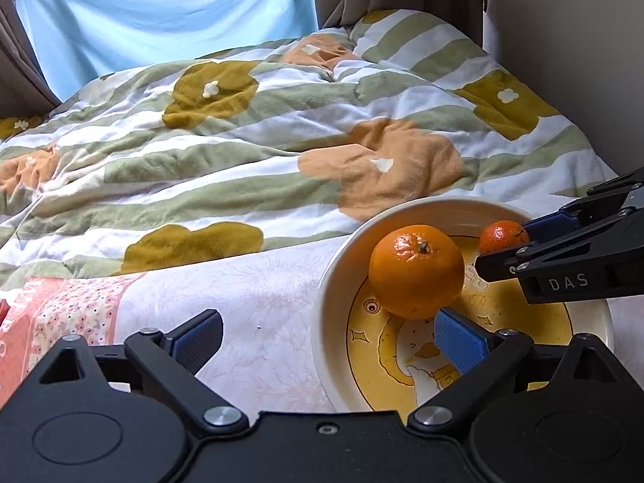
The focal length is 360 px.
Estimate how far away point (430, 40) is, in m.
0.818
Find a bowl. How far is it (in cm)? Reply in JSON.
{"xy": [375, 359], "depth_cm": 21.2}
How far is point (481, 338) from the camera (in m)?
0.103
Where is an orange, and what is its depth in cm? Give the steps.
Pixel: (414, 266)
Edge pixels: (378, 300), (453, 242)
Size in pixels = √((453 - 378)² + (300 - 242)²) = 95 px
Actual size ≈ 5.8 cm
Depth = focal length × actual size / size in pixels = 360 × 5.8 / 95 = 22.0 cm
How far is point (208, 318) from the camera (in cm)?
12.9
